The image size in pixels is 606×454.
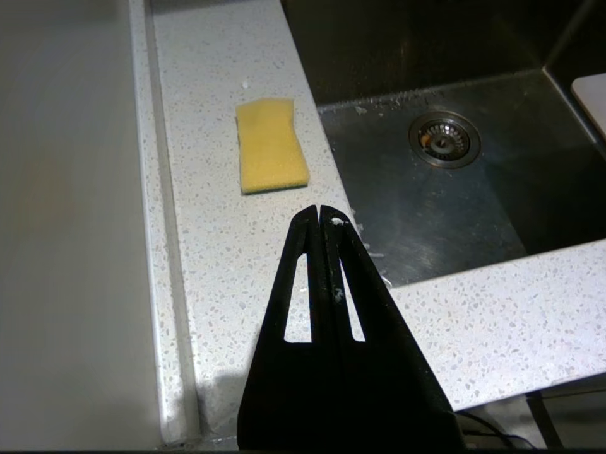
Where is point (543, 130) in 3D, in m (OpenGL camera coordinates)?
(0.402, 0.161, -0.701)

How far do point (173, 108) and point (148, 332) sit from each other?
226 mm

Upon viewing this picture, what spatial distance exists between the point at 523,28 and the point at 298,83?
1.612 ft

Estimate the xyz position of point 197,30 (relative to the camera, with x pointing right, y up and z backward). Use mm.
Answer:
(-114, 213, -442)

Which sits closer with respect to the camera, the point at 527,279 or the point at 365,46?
the point at 527,279

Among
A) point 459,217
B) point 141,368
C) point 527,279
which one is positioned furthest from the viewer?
point 459,217

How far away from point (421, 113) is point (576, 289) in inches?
17.28

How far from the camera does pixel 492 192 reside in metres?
0.644

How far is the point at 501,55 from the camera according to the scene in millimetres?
721

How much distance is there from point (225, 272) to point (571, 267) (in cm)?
29.3

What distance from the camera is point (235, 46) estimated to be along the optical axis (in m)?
0.434

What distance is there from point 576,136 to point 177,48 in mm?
643

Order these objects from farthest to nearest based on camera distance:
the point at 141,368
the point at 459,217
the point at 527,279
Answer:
the point at 459,217, the point at 527,279, the point at 141,368

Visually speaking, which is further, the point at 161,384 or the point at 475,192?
the point at 475,192

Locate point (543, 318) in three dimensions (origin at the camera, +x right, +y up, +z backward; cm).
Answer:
(19.4, -7.4, -33.7)

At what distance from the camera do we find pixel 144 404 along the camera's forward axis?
0.251 m

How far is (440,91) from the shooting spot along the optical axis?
29.01 inches

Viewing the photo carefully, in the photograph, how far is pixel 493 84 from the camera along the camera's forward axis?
748mm

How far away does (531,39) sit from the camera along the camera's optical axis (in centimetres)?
70.9

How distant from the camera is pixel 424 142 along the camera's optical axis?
686 mm

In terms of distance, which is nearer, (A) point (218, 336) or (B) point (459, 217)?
(A) point (218, 336)

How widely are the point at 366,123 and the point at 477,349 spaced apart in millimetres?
463

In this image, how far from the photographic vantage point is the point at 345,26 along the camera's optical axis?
0.613 meters
